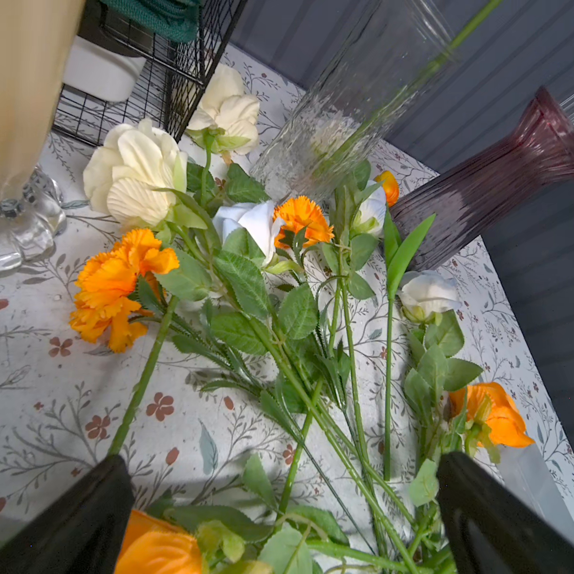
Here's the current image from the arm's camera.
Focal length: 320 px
Operator: which direction should the robot hand go, and how much, to face the orange bloom at [155, 547] straight on
Robot: Left: 0.052 metres and down: 0.063 metres.
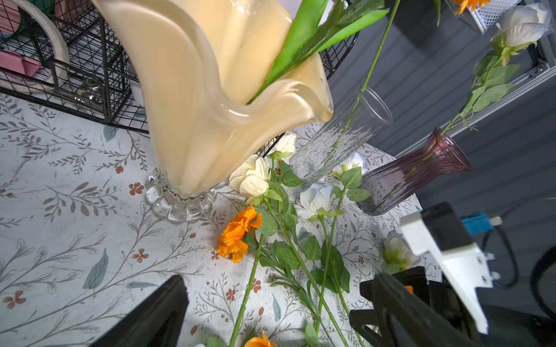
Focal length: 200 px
Operator: which direction should the robot hand go, and how much, to face the marigold stem at [249, 285] straight on
Robot: Left: 0.034 metres and down: 0.134 metres.
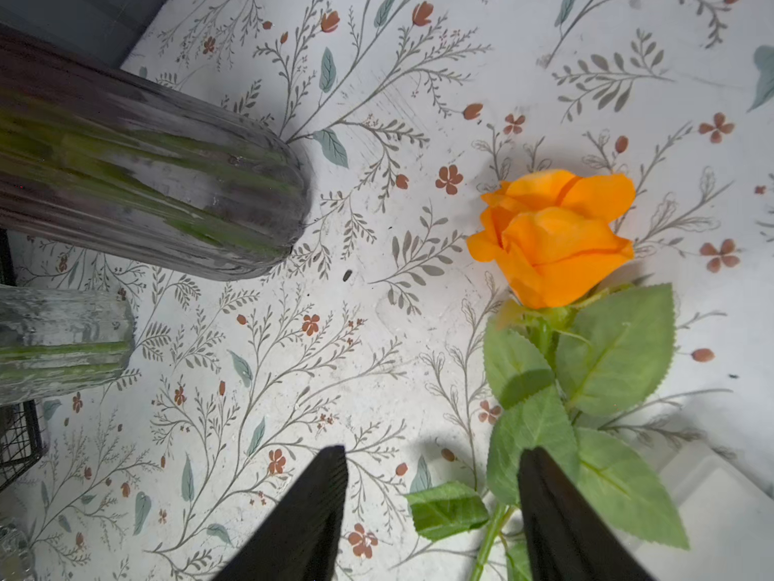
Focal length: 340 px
Operator: which direction should the robot hand go, and how much, to face the orange rose straight on
Robot: Right: 0.042 metres and up: 0.038 metres.
